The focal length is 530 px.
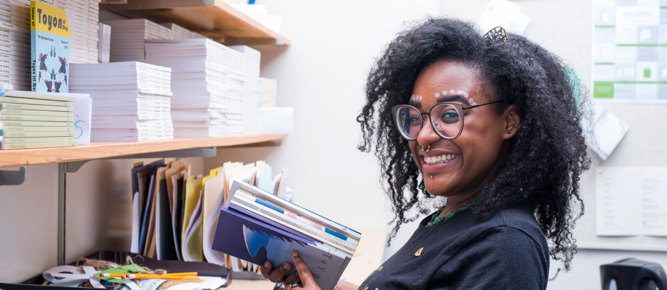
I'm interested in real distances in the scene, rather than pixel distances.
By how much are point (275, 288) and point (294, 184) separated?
1236 millimetres

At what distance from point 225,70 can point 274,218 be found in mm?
877

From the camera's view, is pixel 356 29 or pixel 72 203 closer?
pixel 72 203

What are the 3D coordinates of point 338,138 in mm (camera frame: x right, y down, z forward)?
(28, -34, 2770)

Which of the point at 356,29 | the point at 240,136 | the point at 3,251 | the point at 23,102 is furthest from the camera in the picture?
the point at 356,29

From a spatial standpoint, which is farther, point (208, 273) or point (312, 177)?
point (312, 177)

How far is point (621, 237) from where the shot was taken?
2564 mm

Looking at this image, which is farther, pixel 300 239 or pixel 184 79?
pixel 184 79

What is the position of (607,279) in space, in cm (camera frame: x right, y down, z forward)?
(92, 45, 179)

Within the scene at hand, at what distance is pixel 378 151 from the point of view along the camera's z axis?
153 centimetres

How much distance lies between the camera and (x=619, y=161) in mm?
2541

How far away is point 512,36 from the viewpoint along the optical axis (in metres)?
1.18

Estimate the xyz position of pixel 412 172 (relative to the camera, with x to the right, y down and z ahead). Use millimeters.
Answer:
(217, 76, 1463)

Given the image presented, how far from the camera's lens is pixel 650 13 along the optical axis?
8.20 feet

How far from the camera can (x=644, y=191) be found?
2525 mm

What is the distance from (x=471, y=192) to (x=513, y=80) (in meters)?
0.25

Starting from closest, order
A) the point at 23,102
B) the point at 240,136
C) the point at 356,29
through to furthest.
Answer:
1. the point at 23,102
2. the point at 240,136
3. the point at 356,29

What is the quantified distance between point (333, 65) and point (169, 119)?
1.37 m

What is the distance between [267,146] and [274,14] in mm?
699

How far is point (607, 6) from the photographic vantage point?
8.28ft

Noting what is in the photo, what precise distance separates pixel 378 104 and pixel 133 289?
832 mm

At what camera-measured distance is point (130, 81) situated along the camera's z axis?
4.33 ft

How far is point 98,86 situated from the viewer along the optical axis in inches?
51.6
